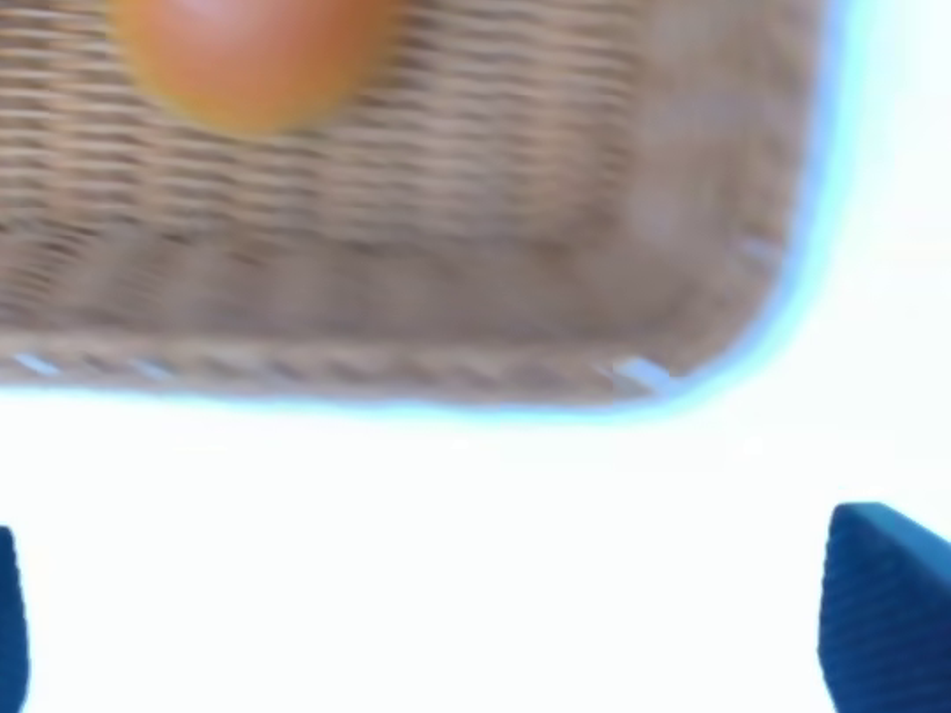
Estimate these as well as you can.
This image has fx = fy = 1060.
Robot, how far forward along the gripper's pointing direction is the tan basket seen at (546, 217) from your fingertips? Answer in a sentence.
Ignoring sideways offset, the tan basket seen at (546, 217) is ahead of the fingertips along the gripper's axis by 0.181 m.

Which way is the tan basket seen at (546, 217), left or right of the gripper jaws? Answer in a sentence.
To bring the tool in line with the tan basket seen at (546, 217), nudge it right.

